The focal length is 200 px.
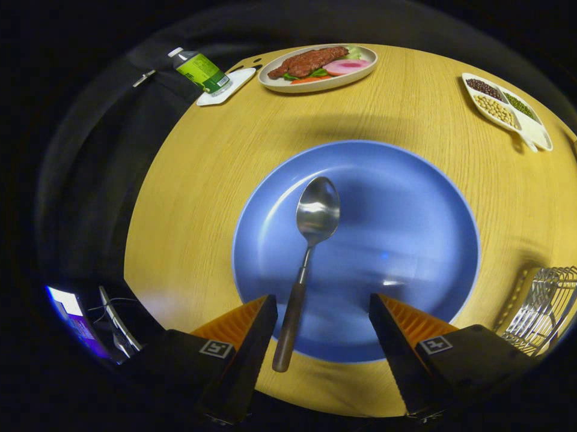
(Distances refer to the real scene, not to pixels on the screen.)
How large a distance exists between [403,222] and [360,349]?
0.12 m

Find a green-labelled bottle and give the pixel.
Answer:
(201,71)

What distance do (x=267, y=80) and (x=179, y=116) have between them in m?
0.64

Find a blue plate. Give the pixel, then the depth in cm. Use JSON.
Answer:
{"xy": [415, 204], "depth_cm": 13.6}

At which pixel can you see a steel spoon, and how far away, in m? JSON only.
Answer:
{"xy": [308, 252], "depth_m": 0.159}

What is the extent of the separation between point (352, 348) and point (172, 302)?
247 millimetres

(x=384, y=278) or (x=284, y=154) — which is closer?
(x=384, y=278)

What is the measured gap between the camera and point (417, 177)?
0.14 meters

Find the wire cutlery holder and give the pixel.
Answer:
(547,306)

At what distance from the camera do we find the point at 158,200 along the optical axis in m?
0.30

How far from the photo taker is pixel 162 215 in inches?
10.87

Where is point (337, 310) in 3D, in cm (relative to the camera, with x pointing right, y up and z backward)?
(3.6, -8.7, -13.8)

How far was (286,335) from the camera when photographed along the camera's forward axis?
121 millimetres

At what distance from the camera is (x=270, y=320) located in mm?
123

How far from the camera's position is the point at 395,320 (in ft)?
0.28

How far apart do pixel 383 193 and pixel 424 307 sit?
114mm

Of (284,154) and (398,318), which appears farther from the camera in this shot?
(284,154)

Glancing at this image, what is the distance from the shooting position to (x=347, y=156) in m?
0.16

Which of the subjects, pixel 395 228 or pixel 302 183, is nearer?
pixel 395 228

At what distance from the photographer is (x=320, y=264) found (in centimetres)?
15.5

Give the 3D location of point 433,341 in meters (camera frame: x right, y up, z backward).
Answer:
(0.060, -0.064, -0.051)
